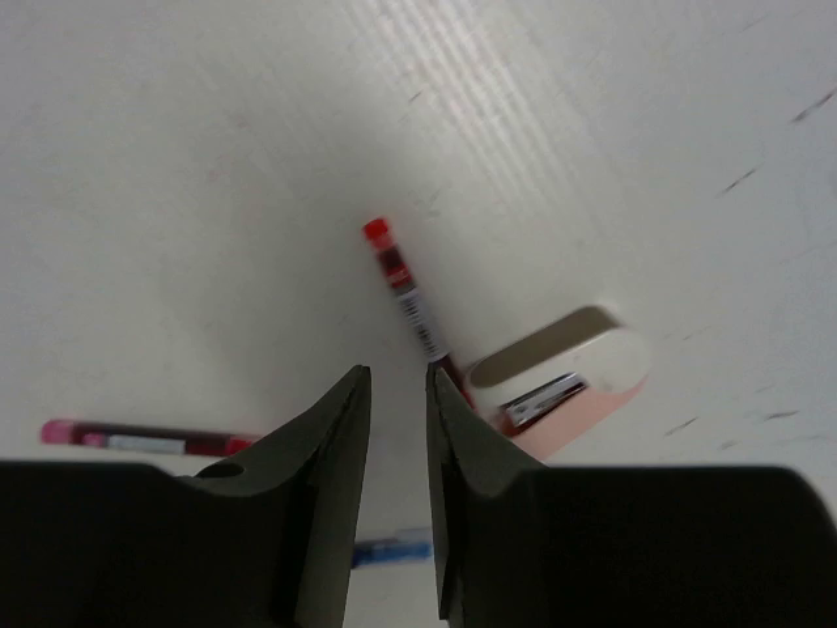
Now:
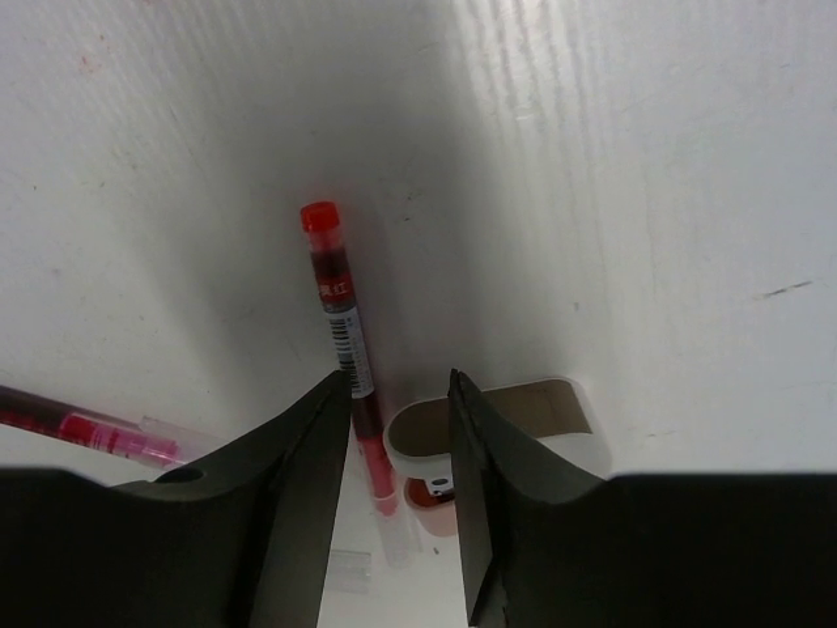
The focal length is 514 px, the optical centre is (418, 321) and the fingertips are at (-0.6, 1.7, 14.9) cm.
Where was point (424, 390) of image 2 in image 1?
[487, 344]
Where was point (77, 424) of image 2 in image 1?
[236, 444]
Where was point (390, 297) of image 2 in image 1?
[439, 274]
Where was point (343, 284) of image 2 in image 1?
[402, 271]
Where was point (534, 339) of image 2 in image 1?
[558, 279]
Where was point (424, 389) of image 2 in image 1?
[487, 343]
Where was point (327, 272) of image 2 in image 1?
[388, 265]
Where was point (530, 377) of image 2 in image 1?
[565, 310]
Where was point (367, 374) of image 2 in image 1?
[439, 338]
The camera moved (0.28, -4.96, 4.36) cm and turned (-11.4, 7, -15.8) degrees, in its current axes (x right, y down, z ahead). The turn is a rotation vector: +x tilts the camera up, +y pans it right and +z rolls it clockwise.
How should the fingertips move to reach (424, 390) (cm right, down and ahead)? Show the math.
Match in image 1: (487, 344)
Lens distortion: small
Corrected for the turn = (487, 344) rotated by (11.4, -7, 15.8) degrees = (430, 252)
Parallax in y = 252 - 390 = -138 px
Pixels from centre = 252 - 321 = -69 px
Depth = (focal length × move down - pixels from centre × move ahead) / parallax = (514 × (-4.96) - (-69) × 4.36) / (-138) = (-2549.44 - (-300.84)) / (-138) = -2248.6 / (-138) = 16.3 cm
Right of the camera = (x - centre x) × depth / focal length = (424 - 418) × 16.3 / 514 = 0.2 cm
Down from the camera = (y - centre y) × depth / focal length = (390 - 321) × 16.3 / 514 = 2.2 cm
Offset = (right, down, depth) - fingertips = (0.2, 2.2, 16.3) - (-0.6, 1.7, 14.9) = (0.8, 0.5, 1.4) cm
Between the fingers? maybe
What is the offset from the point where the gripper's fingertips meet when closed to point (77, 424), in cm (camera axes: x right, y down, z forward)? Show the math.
Match in image 1: (236, 444)
Lens distortion: small
Corrected for the turn = (236, 444) rotated by (11.4, -7, 15.8) degrees = (152, 280)
Parallax in y = 280 - 424 = -144 px
Pixels from centre = 280 - 321 = -41 px
Depth = (focal length × move down - pixels from centre × move ahead) / parallax = (514 × (-4.96) - (-41) × 4.36) / (-144) = (-2549.44 - (-178.76)) / (-144) = -2370.68 / (-144) = 16.5 cm
Right of the camera ≈ -11.1 cm
Down from the camera ≈ 3.3 cm
Offset = (right, down, depth) - fingertips = (-11.1, 3.3, 16.5) - (-0.6, 1.7, 14.9) = (-10.5, 1.6, 1.6) cm
Between the fingers? no
